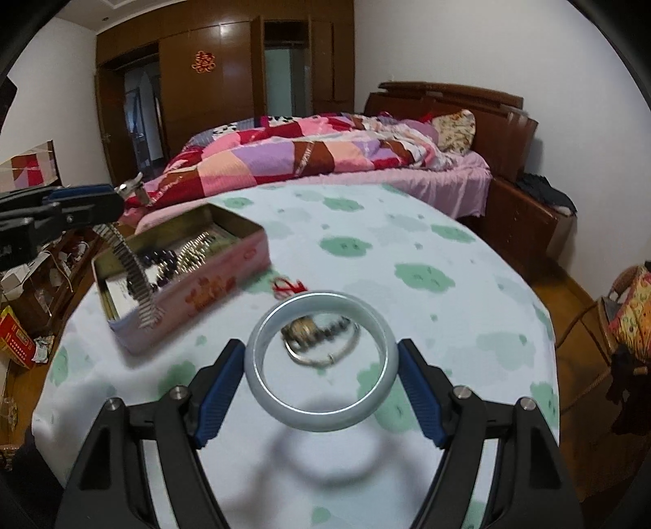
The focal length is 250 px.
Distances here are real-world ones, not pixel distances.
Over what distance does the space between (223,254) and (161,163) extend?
495.5cm

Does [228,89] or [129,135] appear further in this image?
[129,135]

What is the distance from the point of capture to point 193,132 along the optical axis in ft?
8.379

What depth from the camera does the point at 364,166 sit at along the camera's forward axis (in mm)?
1058

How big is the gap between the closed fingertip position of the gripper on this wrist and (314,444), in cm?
7.7

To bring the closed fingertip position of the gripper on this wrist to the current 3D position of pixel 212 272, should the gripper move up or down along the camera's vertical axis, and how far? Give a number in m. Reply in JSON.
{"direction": "up", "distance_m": 0.042}

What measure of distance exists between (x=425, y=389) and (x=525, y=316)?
23.0 cm

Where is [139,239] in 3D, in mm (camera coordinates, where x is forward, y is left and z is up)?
(276, 244, 52)

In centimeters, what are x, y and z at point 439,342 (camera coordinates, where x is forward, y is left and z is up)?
(20.0, -10.9, -5.8)

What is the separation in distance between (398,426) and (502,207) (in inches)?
62.00

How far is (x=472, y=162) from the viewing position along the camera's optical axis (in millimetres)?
1250

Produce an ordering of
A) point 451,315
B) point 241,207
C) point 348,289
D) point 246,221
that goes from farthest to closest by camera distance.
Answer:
point 241,207 → point 246,221 → point 348,289 → point 451,315

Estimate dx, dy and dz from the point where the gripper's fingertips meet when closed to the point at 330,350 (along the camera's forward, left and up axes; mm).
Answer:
(74, -10, -24)

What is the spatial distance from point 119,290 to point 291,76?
4.250 m

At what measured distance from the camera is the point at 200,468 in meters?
0.045

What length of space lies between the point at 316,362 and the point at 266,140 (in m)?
1.139

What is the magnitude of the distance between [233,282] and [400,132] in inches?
59.14

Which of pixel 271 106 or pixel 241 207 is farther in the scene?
pixel 271 106

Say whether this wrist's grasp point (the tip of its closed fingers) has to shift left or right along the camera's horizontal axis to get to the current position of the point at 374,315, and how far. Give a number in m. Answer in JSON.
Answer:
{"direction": "right", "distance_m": 0.028}

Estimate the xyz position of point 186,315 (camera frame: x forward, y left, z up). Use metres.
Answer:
(0.223, 0.131, -0.038)

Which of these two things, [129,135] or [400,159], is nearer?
[400,159]

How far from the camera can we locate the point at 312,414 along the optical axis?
8.8 centimetres

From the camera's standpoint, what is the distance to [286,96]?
3247 millimetres

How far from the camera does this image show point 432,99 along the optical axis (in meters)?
1.567

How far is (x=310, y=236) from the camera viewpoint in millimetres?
341

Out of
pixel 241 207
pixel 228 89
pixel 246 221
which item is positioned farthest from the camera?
pixel 228 89

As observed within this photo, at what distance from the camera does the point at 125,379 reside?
0.534 feet
